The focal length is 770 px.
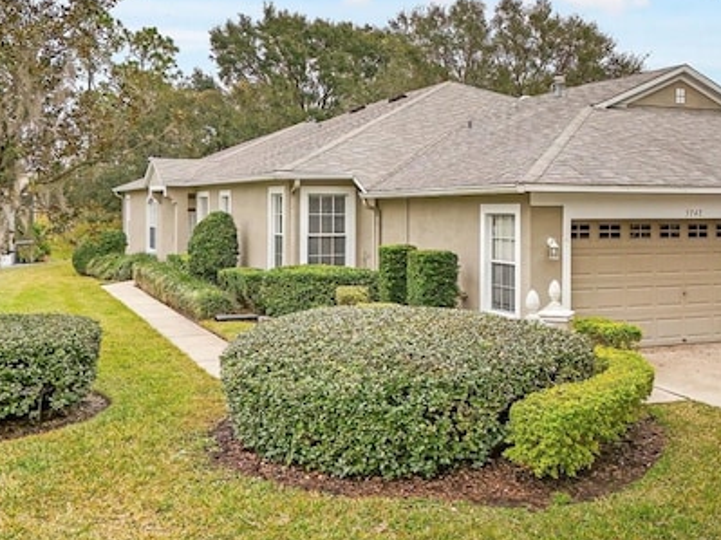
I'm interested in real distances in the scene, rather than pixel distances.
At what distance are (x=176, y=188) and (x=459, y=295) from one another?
489 inches

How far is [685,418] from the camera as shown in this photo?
7762mm

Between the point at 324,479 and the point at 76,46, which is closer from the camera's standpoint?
the point at 324,479

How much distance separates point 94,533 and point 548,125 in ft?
34.9

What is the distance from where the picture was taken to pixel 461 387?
19.6 ft

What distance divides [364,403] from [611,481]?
6.62ft

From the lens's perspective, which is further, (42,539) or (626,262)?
(626,262)

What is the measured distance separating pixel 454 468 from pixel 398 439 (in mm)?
549

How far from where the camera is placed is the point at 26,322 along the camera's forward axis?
8.28 meters

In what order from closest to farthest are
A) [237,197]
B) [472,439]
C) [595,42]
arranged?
[472,439]
[237,197]
[595,42]

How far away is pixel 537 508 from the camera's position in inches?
214

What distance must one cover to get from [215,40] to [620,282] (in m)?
40.6

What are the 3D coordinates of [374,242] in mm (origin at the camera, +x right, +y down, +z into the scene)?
(302, -550, 15481)

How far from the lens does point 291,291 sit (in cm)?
1380

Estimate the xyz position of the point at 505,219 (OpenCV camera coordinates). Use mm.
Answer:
(2252, -789, 11878)

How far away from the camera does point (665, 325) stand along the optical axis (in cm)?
1190

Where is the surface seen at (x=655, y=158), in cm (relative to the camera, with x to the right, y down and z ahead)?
(470, -178, 1198)

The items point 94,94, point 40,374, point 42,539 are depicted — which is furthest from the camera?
point 94,94

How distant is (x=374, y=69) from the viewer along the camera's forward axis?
45.6 m

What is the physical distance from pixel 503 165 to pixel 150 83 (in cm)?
555

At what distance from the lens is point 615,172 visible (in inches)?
442

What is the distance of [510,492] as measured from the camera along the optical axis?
18.9ft
